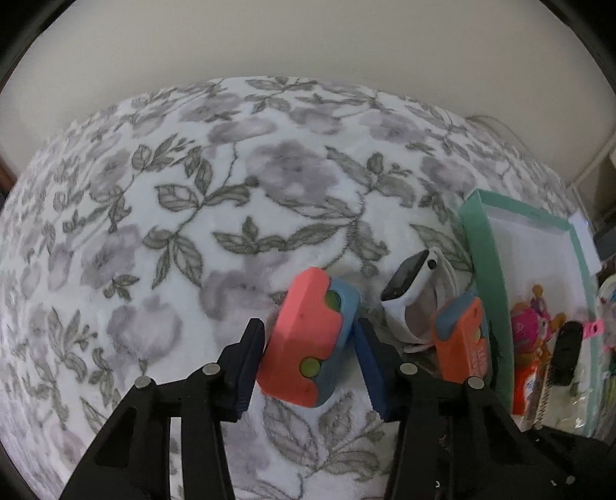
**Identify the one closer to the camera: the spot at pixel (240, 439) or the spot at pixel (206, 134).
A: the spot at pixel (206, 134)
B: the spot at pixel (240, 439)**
B

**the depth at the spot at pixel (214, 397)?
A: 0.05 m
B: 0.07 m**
B

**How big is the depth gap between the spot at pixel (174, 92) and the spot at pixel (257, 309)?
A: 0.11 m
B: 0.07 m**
A

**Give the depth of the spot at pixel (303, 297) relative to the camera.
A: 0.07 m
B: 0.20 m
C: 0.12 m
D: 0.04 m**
C

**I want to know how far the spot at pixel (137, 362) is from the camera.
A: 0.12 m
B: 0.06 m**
A

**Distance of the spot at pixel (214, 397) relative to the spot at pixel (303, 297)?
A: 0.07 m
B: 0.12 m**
A

